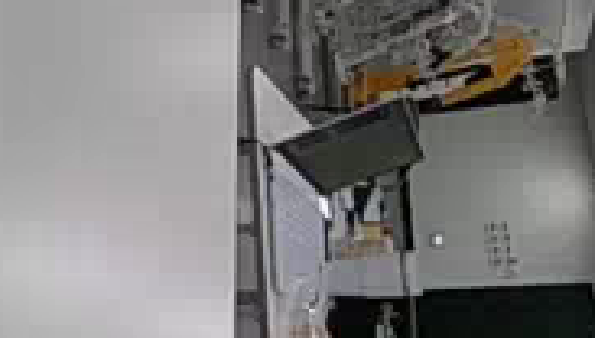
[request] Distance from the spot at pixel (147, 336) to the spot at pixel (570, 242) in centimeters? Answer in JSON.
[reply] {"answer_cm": 728.2}
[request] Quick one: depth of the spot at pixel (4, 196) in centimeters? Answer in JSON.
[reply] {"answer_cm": 31.1}
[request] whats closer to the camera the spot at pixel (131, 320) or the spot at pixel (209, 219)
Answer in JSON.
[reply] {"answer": "spot at pixel (131, 320)"}
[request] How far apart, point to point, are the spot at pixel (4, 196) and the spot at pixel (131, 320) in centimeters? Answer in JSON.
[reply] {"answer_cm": 14.5}
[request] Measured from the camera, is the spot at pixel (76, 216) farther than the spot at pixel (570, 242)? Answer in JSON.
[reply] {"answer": false}
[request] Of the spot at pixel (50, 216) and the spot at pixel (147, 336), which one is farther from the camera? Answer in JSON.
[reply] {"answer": "spot at pixel (147, 336)"}
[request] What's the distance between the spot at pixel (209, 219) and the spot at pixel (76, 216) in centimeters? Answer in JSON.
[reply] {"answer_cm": 21.9}
